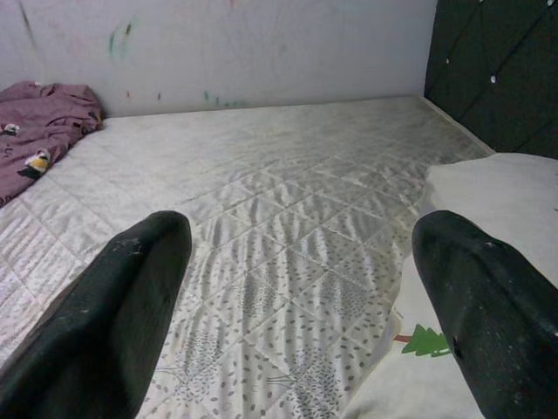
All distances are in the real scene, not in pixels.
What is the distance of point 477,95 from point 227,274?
839mm

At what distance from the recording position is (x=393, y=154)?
0.942m

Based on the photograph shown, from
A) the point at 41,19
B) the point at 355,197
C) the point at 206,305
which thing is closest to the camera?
the point at 206,305

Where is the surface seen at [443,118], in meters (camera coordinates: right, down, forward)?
(0.511, -0.289, 1.115)

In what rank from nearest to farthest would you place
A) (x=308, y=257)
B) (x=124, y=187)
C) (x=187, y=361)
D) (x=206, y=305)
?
(x=187, y=361) → (x=206, y=305) → (x=308, y=257) → (x=124, y=187)

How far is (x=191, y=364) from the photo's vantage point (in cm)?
46.6

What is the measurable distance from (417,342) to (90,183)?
2.846ft

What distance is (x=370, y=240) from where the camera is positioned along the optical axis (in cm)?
65.6

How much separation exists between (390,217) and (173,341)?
46.0 cm

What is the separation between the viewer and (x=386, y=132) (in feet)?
3.473

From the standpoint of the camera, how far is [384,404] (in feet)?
1.038

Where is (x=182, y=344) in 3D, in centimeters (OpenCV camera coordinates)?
(-13.7, 18.7, 49.2)

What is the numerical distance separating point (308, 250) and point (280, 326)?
0.556 feet

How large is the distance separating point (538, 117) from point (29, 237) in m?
1.104

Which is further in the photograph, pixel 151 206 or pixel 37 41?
pixel 37 41

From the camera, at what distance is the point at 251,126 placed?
3.849ft

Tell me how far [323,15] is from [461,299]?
1.304 m

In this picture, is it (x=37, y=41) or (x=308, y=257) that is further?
(x=37, y=41)

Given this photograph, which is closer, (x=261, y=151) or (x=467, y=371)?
(x=467, y=371)

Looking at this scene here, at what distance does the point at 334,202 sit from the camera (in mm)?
765

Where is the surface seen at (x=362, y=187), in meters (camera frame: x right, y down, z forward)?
(0.185, -0.051, 0.813)

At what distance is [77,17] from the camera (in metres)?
1.187

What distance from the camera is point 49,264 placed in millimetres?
655
